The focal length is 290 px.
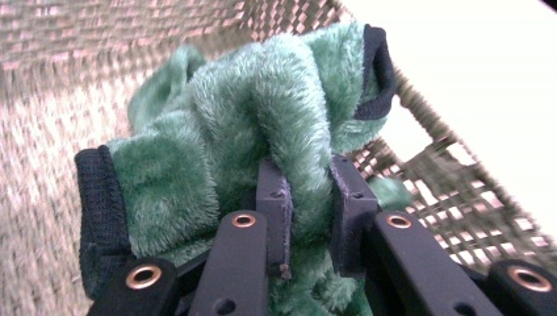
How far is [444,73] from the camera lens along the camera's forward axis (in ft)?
1.171

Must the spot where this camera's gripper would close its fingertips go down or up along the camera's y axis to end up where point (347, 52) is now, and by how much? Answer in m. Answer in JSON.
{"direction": "up", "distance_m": 0.046}

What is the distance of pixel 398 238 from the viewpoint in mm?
65

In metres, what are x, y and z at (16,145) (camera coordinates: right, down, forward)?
(-0.198, -0.010, 0.213)

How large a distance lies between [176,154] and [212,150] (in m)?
0.012

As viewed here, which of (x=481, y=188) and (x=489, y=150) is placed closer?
(x=481, y=188)

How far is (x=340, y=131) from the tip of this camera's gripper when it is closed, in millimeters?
26

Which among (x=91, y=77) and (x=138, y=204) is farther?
(x=91, y=77)

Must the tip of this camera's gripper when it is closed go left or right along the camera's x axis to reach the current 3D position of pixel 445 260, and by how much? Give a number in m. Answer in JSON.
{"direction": "right", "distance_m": 0.025}

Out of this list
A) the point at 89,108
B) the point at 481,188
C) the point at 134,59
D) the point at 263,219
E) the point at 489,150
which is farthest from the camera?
the point at 489,150

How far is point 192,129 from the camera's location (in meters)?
0.101

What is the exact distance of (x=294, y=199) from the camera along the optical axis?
0.090 meters

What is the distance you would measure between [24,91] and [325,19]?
0.251m

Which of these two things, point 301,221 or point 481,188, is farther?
point 481,188

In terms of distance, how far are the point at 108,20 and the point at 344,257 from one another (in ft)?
0.908

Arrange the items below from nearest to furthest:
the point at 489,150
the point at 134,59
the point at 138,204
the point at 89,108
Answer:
the point at 138,204
the point at 89,108
the point at 134,59
the point at 489,150

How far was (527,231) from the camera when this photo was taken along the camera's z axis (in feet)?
0.466

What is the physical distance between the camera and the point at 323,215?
0.294 feet

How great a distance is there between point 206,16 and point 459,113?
0.977ft

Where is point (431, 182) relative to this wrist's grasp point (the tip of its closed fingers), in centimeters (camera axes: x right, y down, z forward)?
(8.6, 0.8, 6.4)

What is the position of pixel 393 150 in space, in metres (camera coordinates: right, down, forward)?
(0.080, -0.005, 0.197)

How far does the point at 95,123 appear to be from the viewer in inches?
9.20

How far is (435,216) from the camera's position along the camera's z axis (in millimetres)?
185

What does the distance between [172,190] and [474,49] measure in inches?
18.08

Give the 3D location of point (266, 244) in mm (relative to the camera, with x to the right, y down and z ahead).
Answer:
(-3, 19, 64)

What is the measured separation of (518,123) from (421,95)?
0.273 metres

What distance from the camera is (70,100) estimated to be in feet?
0.782
